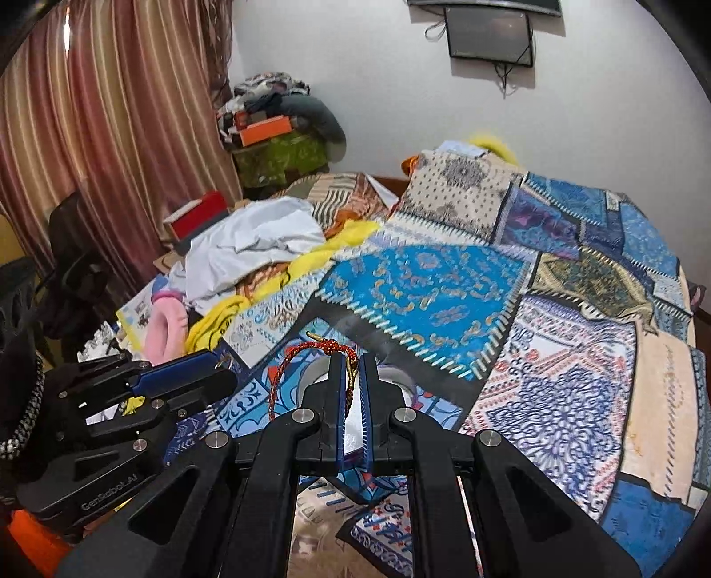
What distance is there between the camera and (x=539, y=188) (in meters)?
0.521

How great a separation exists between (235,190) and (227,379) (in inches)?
70.62

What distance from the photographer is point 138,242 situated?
125.6cm

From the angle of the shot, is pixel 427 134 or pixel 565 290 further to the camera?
pixel 427 134

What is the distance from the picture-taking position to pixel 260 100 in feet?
3.947

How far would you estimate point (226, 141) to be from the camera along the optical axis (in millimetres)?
1376

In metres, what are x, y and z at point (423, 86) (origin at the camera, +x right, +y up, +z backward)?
(0.397, 1.063, -1.074)

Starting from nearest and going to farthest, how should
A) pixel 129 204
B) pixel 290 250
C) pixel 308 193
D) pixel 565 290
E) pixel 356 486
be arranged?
pixel 356 486 < pixel 565 290 < pixel 290 250 < pixel 308 193 < pixel 129 204

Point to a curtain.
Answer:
[111,133]

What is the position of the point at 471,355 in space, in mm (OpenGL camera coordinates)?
(125, -61, -252)

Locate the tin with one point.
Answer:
(396,378)

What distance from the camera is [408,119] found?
4.110 feet

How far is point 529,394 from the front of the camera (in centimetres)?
19.8

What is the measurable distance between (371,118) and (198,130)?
1078mm

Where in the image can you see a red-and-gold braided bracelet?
[283,370]

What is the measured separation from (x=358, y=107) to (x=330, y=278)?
4.827 feet

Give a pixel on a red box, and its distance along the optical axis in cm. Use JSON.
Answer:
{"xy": [201, 212], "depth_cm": 101.1}

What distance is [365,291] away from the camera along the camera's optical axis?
31.5 centimetres

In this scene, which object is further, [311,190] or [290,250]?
[311,190]

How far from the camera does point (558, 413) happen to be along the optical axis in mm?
151

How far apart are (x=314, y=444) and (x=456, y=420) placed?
0.609 ft
